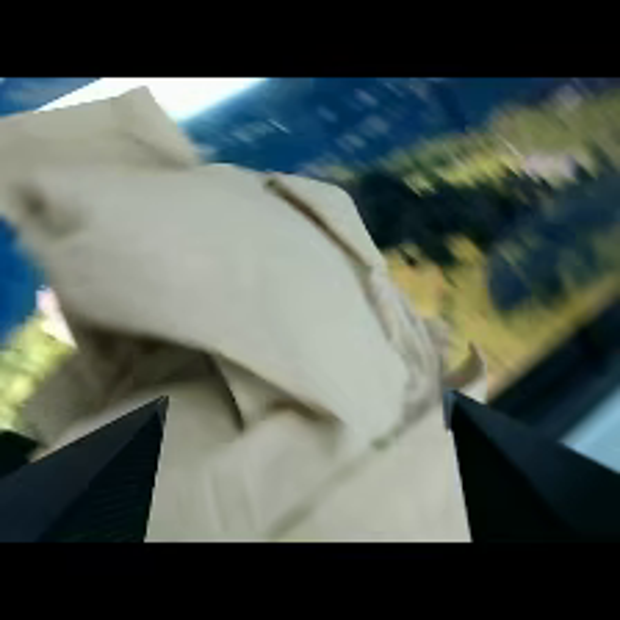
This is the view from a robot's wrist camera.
- What's the z-distance of the spot at pixel [441, 123] from the camera?
- about 52 centimeters
- what is distance of the spot at pixel [23, 352] to the camera
- about 42 centimeters
- Let me know the depth of the spot at pixel [361, 184].
- about 49 centimeters
- What is the direct line distance between the spot at pixel [267, 153] and the spot at pixel [441, 123]?
- about 14 centimeters
- Tell me if the spot at pixel [40, 95] is nearer to the camera than 60 centimeters.
- yes
- Give me the depth of the spot at pixel [458, 139].
- about 52 centimeters
- what depth is the spot at pixel [383, 192] at
- about 50 centimeters
- Estimate how far from the lens the spot at pixel [267, 153] is.
- about 48 centimeters
